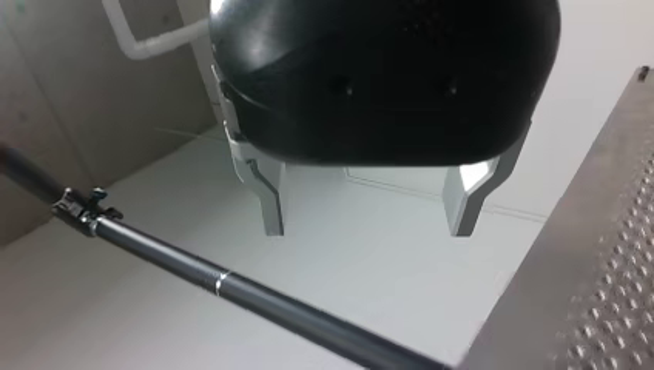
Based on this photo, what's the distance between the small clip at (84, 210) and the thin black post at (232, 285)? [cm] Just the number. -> 29.9
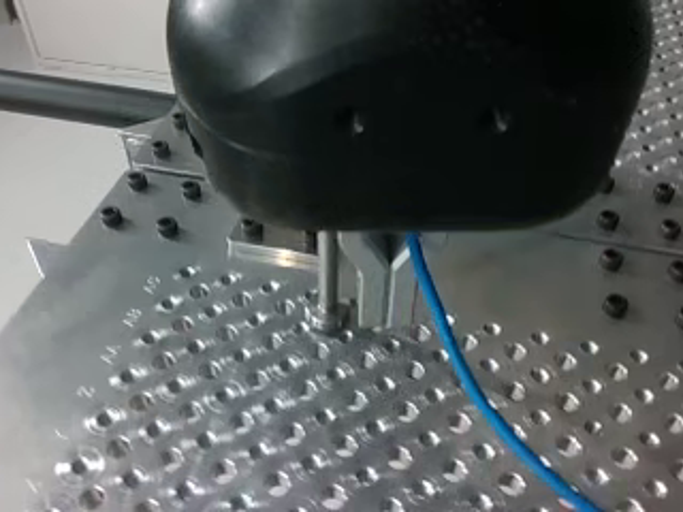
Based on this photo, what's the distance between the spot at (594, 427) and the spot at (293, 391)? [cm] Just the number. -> 11.7
